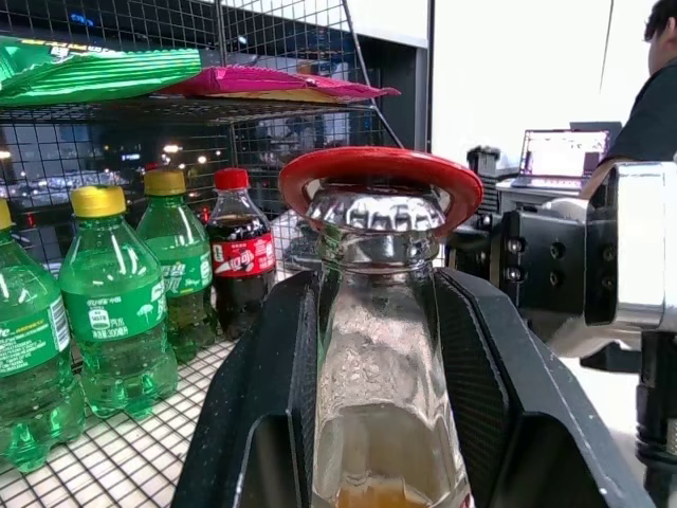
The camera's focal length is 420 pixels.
Q: Now find how far pixel x=593, y=343 is from pixel x=479, y=188. (Unit: centimetres) Tell me briefly.
A: I'd say 9.1 centimeters.
Q: From this vantage point, how far off is pixel x=593, y=343? (Unit: centimetres) Tell me briefly.
A: Pixel x=593, y=343 sits about 14.6 centimeters away.
Q: which one closer to camera, pixel x=144, y=417 or pixel x=281, y=336? Tell me briefly.
A: That's pixel x=281, y=336.
Q: I need to know: is pixel x=104, y=56 nearer the camera than pixel x=294, y=486 is?
A: no
Q: Estimate the distance between the camera and pixel x=479, y=188. (Unit: centimetres) Tell me briefly.
A: 9.1 centimeters from the camera.
Q: From the camera, how far is pixel x=602, y=447? (Unit: centimetres) Tell me briefly.
A: Approximately 5.5 centimeters.
